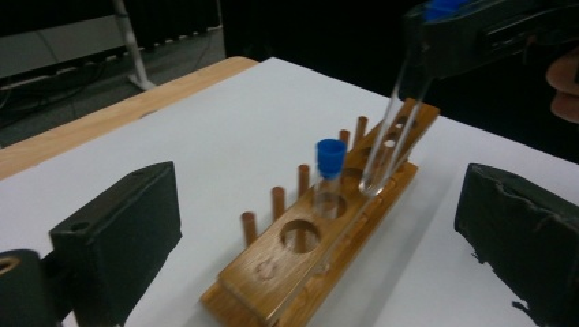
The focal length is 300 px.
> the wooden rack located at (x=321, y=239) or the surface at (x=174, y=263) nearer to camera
the wooden rack located at (x=321, y=239)
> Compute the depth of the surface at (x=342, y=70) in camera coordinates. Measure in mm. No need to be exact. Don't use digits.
one thousand one hundred thirteen millimetres
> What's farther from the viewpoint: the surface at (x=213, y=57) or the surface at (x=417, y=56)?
the surface at (x=213, y=57)
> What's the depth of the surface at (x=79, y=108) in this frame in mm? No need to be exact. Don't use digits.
one thousand five hundred forty-nine millimetres
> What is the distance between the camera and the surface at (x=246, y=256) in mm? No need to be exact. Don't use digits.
one hundred fifty-five millimetres
